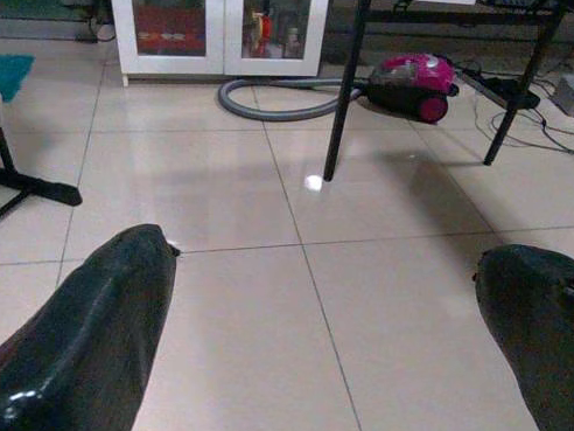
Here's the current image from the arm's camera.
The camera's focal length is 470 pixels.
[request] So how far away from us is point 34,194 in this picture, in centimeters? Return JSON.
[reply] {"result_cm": 115}
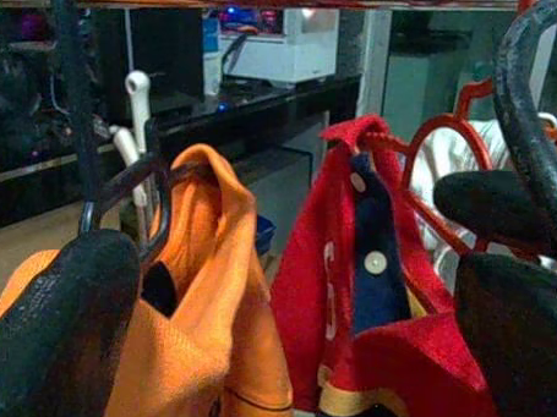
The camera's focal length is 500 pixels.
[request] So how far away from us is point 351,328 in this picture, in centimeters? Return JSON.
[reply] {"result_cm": 31}
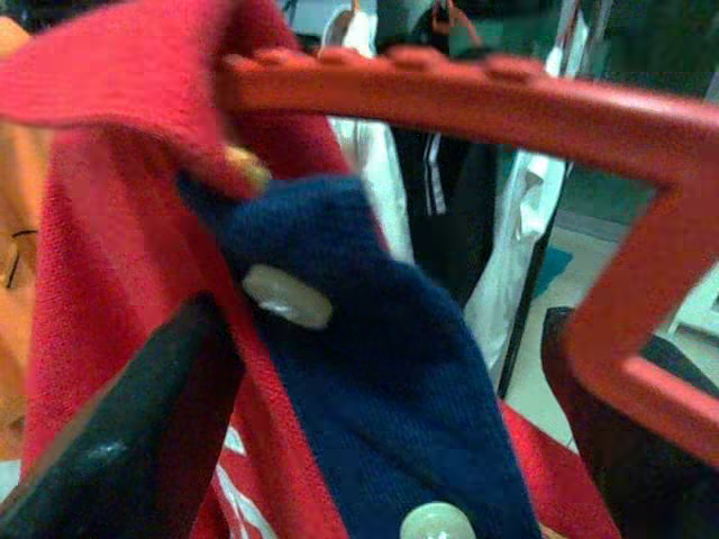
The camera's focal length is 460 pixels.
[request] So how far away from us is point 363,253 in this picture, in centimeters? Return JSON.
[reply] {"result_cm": 6}
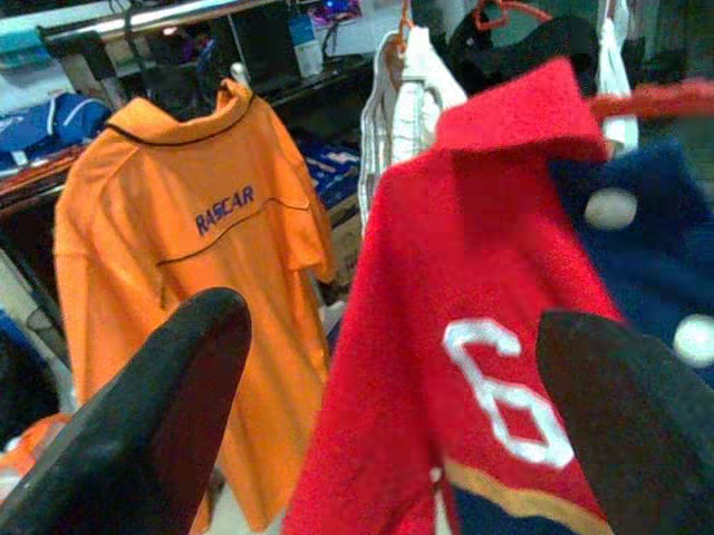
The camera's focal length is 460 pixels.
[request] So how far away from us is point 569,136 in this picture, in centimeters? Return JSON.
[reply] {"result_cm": 14}
